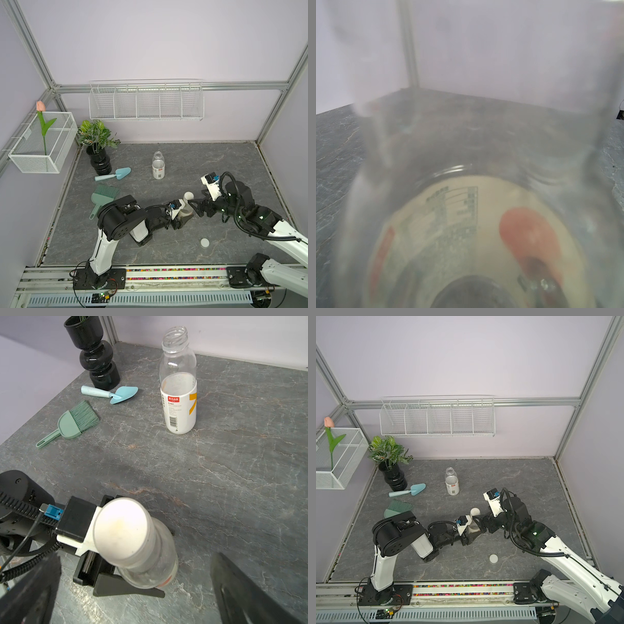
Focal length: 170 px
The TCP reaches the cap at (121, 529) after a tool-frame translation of 9 millimetres left, 1 millimetre up and 23 millimetres forward.
